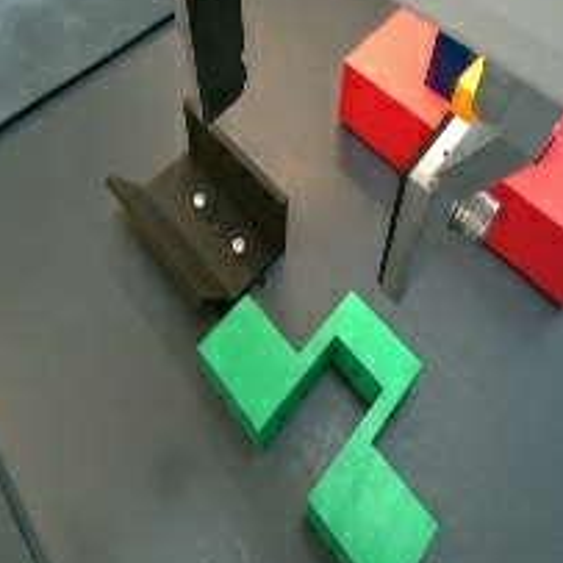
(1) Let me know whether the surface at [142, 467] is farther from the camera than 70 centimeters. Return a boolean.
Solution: False
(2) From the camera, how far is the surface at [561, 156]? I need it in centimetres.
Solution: ~33.0 centimeters.
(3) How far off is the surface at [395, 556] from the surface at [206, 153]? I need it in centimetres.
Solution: ~26.6 centimeters.
